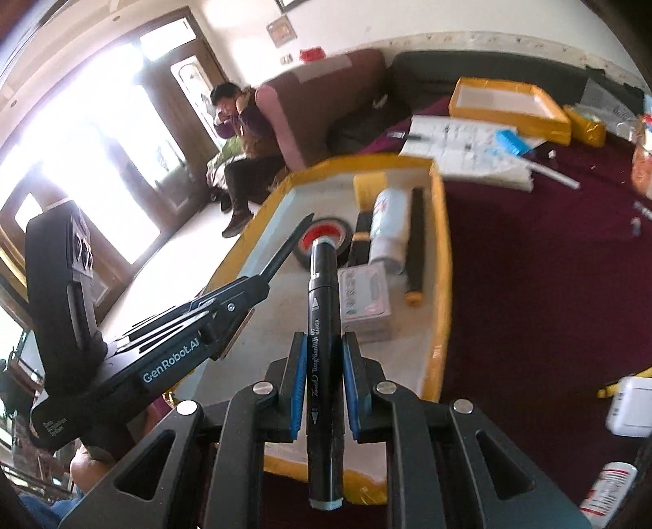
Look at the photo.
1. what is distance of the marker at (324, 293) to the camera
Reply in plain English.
12.8cm from the camera.
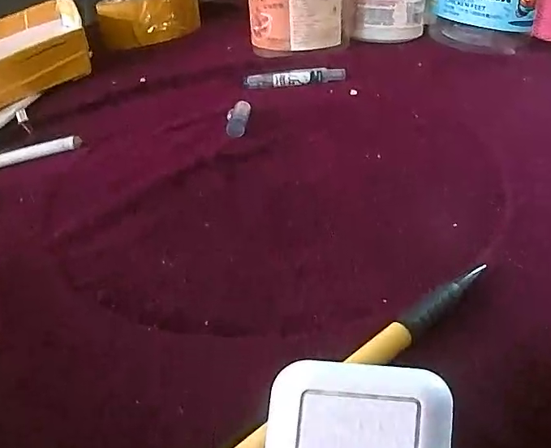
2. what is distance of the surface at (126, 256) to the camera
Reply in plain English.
20.1cm from the camera.
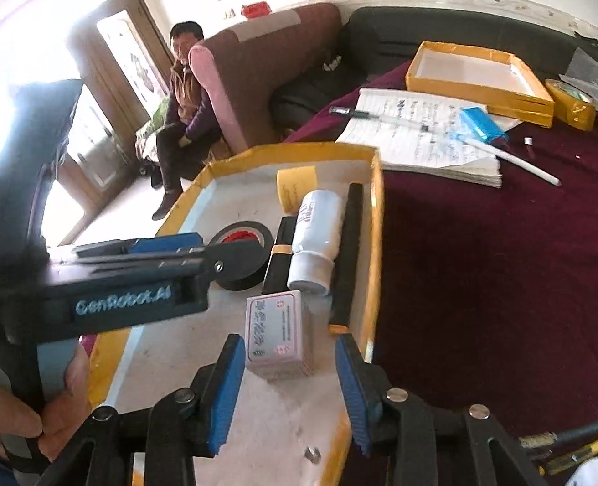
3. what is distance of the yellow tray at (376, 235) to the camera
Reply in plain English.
16.8cm from the camera.
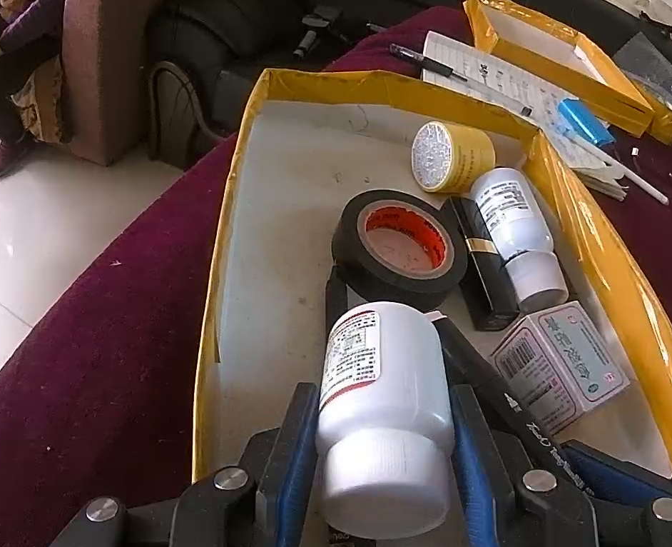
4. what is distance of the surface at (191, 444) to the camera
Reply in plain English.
13.4cm from the camera.
